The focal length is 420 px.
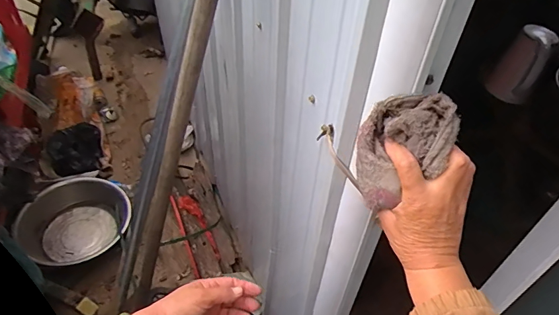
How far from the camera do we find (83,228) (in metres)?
1.651

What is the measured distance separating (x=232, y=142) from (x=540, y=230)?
0.929 meters

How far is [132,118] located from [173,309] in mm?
1633

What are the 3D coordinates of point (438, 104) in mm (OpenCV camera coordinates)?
(160, -53, 418)

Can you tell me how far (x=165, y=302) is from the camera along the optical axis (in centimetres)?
53.7

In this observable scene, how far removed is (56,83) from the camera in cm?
182.9

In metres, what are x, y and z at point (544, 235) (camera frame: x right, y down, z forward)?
(0.457, 0.134, 0.704)

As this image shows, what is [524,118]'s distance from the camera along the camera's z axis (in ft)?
4.441

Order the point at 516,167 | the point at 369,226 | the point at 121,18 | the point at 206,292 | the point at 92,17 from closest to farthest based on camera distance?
the point at 206,292 < the point at 369,226 < the point at 516,167 < the point at 92,17 < the point at 121,18

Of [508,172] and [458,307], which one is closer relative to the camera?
[458,307]

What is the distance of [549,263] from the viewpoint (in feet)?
2.262

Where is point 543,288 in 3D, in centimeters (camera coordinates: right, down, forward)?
(45.4, 22.6, 70.0)

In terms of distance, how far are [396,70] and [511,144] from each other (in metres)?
1.172

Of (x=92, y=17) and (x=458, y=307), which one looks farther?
(x=92, y=17)

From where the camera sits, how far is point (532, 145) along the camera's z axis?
1305mm

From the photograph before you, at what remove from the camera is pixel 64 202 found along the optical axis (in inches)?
65.12

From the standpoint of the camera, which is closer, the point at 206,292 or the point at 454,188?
the point at 454,188

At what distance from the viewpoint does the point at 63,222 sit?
163.4cm

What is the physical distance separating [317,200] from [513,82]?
99.6cm

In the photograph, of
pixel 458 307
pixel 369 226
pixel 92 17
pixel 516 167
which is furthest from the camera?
pixel 92 17

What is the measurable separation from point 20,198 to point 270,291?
80.2 centimetres

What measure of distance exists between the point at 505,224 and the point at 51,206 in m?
1.617

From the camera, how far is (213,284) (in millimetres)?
571
